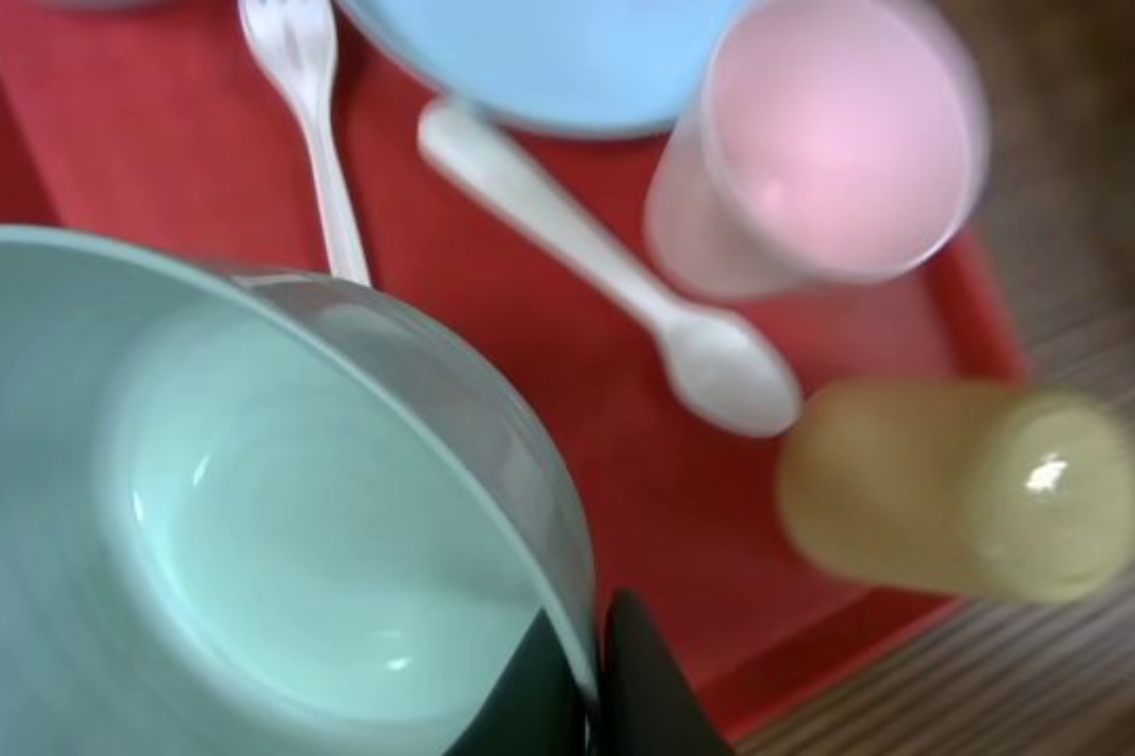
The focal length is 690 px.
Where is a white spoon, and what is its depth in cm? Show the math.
Location: (733, 380)
Edges: (441, 101), (786, 429)
Size in the image = √((786 − 441)² + (429 − 101)²) = 476 px
True size ≈ 15.9 cm
Distance = focal length × true size / size in the image = 690 × 15.9 / 476 = 23.0 cm
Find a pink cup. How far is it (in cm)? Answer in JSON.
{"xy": [818, 184], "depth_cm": 16.6}
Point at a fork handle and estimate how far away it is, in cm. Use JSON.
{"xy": [331, 186], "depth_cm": 21.2}
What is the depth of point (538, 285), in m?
0.23
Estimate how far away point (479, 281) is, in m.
0.23
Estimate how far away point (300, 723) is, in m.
0.13
